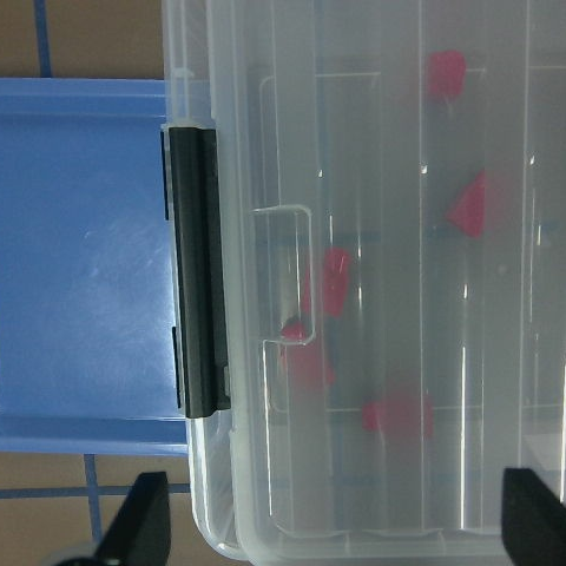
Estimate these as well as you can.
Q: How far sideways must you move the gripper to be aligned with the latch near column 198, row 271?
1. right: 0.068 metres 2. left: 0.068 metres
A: 2. left: 0.068 metres
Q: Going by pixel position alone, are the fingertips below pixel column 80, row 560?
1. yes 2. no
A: 2. no
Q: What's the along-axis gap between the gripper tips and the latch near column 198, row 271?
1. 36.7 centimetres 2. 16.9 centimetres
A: 2. 16.9 centimetres
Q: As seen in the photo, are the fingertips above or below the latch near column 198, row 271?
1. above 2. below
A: 2. below
